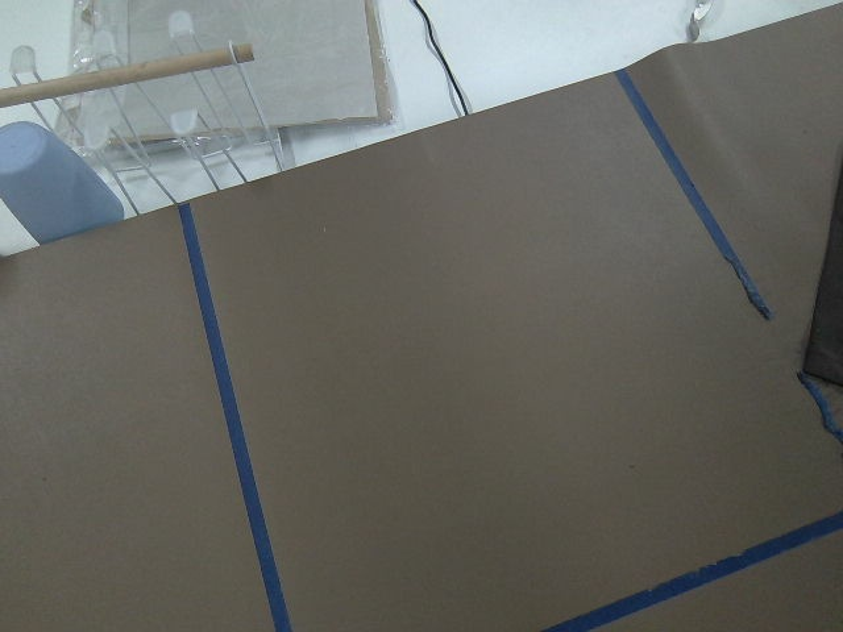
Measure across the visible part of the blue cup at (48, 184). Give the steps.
True size ≈ 7.2 cm
Edge pixels: (14, 217), (79, 157)
Size in the image = √((79 - 14)² + (217 - 157)²) = 88 px
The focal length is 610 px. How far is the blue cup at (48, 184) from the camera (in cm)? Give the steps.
Depth = focal length · true size / size in the image = 610 · 7.2 / 88 = 49.9 cm
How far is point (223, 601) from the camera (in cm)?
40.6
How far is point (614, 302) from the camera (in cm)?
47.5
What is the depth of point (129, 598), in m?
0.408
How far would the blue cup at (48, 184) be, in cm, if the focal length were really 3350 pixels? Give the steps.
Depth = focal length · true size / size in the image = 3350 · 7.2 / 88 = 274.1 cm
